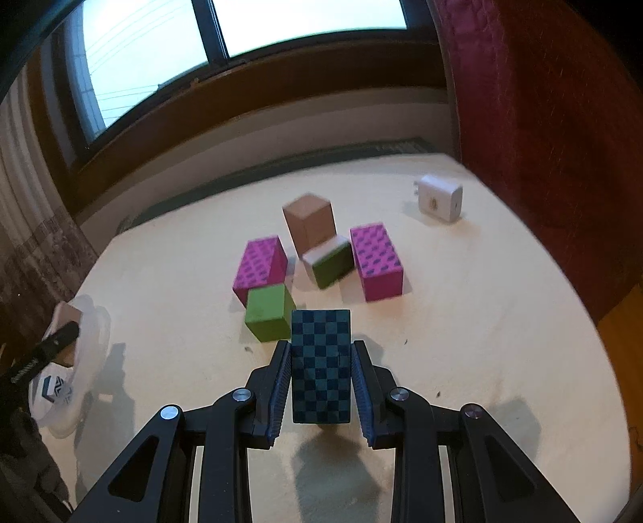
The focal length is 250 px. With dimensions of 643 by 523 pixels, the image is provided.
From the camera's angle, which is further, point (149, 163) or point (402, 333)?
point (149, 163)

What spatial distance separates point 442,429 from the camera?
62mm

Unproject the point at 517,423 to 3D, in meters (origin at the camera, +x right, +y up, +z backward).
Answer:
(0.117, -0.084, -0.098)

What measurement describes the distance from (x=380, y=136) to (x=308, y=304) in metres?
0.433

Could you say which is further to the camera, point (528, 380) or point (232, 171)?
point (232, 171)

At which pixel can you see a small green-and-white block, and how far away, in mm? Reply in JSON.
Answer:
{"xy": [330, 266], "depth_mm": 197}

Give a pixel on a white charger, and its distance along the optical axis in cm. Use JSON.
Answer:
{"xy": [440, 197], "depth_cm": 21.9}

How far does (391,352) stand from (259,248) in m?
0.138

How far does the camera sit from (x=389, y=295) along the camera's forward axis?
183 millimetres

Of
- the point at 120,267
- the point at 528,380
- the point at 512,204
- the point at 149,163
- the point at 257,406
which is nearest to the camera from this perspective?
the point at 257,406

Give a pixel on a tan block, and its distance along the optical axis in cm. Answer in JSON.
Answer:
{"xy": [310, 223], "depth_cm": 18.7}

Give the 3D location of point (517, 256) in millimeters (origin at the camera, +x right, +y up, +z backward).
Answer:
(184, 26, -184)

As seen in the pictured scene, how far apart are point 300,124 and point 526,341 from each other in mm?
508

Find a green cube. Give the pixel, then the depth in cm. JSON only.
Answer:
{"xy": [268, 312], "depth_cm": 16.3}

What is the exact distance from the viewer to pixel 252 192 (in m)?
0.376

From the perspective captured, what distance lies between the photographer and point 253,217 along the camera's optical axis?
31.7cm

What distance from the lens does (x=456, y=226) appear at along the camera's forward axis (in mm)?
227

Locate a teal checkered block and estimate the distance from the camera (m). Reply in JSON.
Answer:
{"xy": [320, 362], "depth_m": 0.114}

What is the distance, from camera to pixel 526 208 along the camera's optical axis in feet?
0.861

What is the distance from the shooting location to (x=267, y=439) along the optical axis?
0.209 ft

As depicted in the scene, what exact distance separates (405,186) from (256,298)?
0.241 metres

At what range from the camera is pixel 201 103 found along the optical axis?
0.361 m
